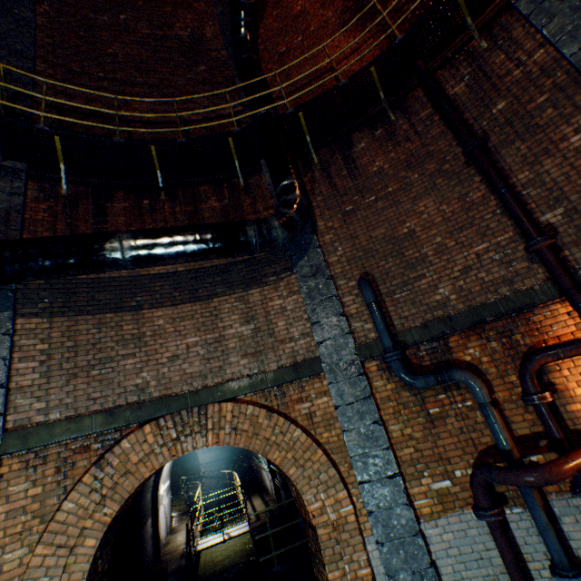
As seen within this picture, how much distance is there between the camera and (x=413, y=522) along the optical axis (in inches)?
169

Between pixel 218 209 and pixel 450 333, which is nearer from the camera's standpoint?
pixel 450 333

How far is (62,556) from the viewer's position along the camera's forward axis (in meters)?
3.72

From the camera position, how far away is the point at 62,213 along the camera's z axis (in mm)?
5777

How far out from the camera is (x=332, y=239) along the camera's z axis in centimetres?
626

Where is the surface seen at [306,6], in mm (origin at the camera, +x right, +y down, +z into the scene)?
(404, -7217, 7391)

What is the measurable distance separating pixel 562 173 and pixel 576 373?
3033 mm

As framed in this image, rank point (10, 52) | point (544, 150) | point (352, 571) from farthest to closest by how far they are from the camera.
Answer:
point (10, 52) → point (544, 150) → point (352, 571)

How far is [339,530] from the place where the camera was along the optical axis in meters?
4.44

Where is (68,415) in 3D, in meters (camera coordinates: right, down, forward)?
(-3.40, 1.91, 4.45)

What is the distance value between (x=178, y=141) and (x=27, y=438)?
18.7ft

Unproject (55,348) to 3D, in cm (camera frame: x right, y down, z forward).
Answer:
(-385, 94, 476)

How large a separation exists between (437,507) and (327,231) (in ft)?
17.1

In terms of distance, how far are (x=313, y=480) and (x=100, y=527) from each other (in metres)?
3.11

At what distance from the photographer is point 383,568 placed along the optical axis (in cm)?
418

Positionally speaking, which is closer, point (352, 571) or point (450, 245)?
point (352, 571)

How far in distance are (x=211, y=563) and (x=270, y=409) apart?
1030 centimetres

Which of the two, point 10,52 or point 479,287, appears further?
point 10,52

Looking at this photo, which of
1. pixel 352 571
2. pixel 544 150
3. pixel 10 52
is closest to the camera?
pixel 352 571

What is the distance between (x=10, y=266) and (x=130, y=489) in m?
3.62

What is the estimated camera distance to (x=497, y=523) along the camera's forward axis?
12.8ft

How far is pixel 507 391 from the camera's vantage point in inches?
177

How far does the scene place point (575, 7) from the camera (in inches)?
173
